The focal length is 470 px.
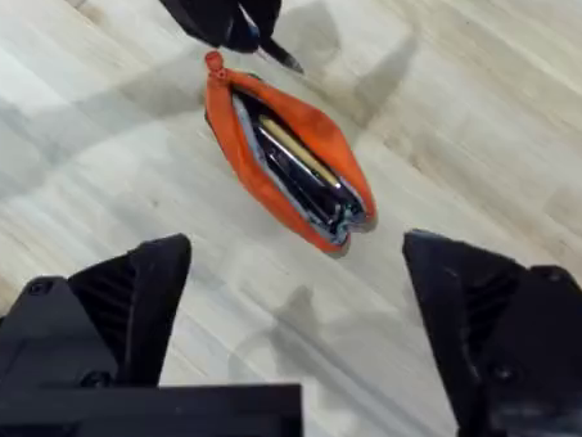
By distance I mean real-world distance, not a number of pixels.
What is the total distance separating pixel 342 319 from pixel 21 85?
464 mm

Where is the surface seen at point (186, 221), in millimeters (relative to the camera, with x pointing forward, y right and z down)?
(529, -117, 4)

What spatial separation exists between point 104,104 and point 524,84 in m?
0.485

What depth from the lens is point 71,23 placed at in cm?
56.6

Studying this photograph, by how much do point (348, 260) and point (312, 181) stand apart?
3.81 inches

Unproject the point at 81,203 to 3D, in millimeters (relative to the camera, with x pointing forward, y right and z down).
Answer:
(538, -239, -17)

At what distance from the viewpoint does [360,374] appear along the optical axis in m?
0.500

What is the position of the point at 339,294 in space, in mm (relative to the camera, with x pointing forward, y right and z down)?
(511, 53, 83)

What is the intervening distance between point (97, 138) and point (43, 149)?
0.212ft

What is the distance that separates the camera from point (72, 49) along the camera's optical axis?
1.842 feet

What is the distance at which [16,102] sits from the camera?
1.826 ft

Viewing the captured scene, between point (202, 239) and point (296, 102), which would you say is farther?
point (202, 239)

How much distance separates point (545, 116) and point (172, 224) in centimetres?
43.6

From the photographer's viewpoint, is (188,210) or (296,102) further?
(188,210)

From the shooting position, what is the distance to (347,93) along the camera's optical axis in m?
0.538

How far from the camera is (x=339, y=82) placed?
1.772 feet

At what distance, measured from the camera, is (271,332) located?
0.510 m

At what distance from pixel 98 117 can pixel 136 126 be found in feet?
0.156

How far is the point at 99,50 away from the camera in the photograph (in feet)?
1.835

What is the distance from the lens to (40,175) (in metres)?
0.544

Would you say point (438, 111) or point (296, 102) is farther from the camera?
point (438, 111)
